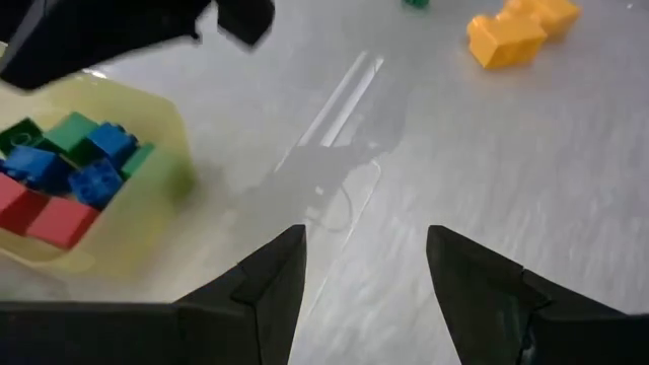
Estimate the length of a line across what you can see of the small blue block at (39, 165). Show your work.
True size ~ 2.8 cm
Edge pixels: (33, 189), (43, 151)
Size in the image = sqrt((43 - 33)**2 + (189 - 151)**2) = 39 px
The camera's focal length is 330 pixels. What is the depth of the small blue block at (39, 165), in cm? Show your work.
Distance = focal length * true size / size in the image = 330 * 2.8 / 39 = 23.7 cm
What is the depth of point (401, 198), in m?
0.283
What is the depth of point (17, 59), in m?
0.125
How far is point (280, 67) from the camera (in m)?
0.352
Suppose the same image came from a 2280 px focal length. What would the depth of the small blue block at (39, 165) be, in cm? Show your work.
Distance = focal length * true size / size in the image = 2280 * 2.8 / 39 = 163.7 cm
